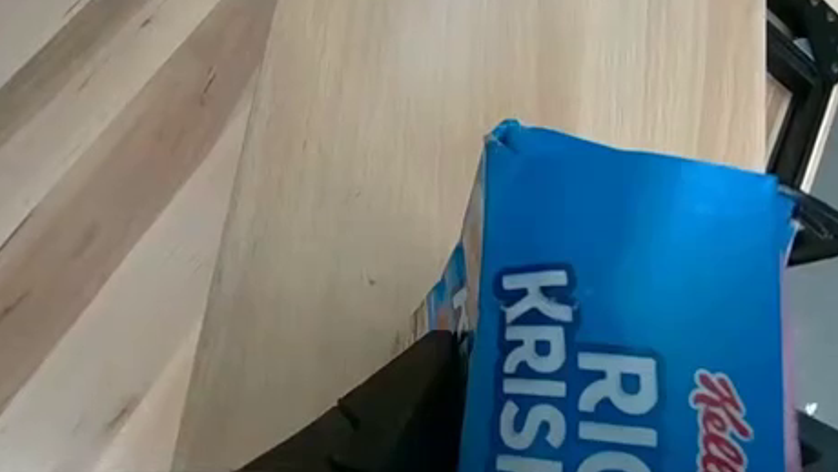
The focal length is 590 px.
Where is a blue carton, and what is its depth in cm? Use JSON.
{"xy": [609, 288], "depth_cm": 6.5}
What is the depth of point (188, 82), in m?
0.30
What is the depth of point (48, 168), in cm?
27.4
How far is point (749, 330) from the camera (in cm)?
6.2
